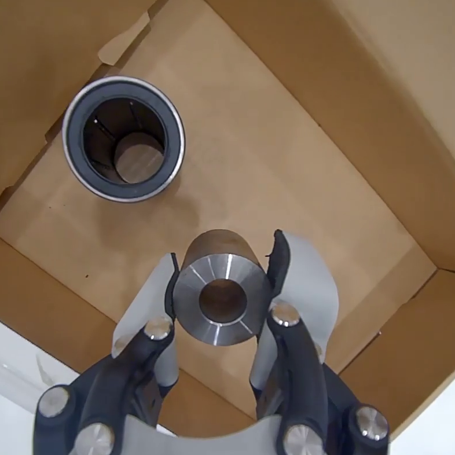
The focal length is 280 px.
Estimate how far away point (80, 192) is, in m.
0.181
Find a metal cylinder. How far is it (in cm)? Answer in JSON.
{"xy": [222, 290], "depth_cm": 10.8}
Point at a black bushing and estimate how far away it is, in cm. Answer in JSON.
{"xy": [116, 116], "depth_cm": 13.4}
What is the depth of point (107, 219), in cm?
18.7
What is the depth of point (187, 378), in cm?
21.0
